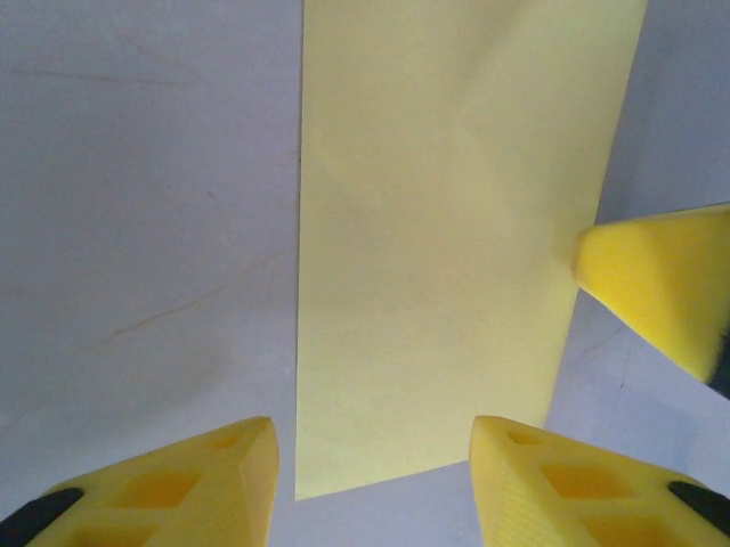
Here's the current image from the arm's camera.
Between the spot at (674, 272) and the spot at (511, 288), the greater distance from the camera belongs to the spot at (511, 288).
The spot at (525, 226) lies at roughly 14 centimeters from the camera.
Of the spot at (471, 348) and the spot at (467, 88), the shallower in depth is the spot at (467, 88).
Of the spot at (359, 119) and the spot at (576, 326), the one farther from the camera is the spot at (576, 326).
The actual distance between the spot at (471, 348) and the spot at (359, 119) is close to 8 centimeters.
In the real scene, the spot at (674, 272) and the spot at (467, 88) are separated by 7 centimeters, point to point.
Taking depth into account, the spot at (511, 288) and the spot at (525, 226) are 2 centimeters apart.
